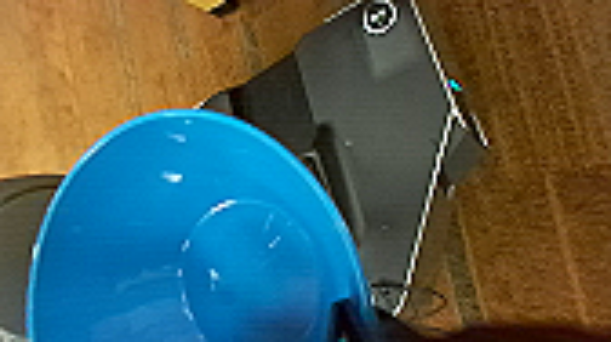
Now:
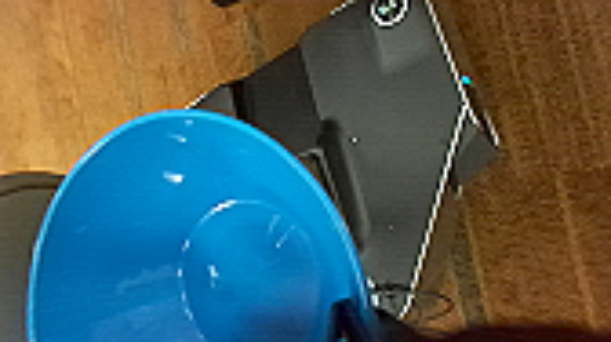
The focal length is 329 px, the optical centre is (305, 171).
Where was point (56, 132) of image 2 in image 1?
[56, 140]
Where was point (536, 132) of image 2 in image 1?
[525, 134]
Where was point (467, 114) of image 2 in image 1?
[455, 117]
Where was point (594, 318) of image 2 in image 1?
[587, 314]
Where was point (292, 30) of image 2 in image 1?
[289, 38]
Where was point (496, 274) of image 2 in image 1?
[490, 273]
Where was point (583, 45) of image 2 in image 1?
[568, 50]
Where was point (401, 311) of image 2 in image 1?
[397, 306]
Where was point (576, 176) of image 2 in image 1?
[564, 176]
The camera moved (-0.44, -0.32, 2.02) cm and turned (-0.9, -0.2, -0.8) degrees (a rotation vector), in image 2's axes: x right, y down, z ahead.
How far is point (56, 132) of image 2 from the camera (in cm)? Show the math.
In image 1: (56, 140)
Lens distortion: small
Without the rotation = (56, 140) rotated by (0.9, 0.2, 0.8) degrees = (58, 131)
Parallax in x = 58 − 56 = 2 px, too small to triangulate
Depth by eye ≈ 165.0 cm
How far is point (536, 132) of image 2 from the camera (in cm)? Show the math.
In image 1: (525, 134)
Lens distortion: small
Without the rotation = (525, 134) rotated by (0.9, 0.2, 0.8) degrees = (528, 132)
Parallax in x = 528 − 536 = -8 px, too small to triangulate
Depth by eye ≈ 66.5 cm
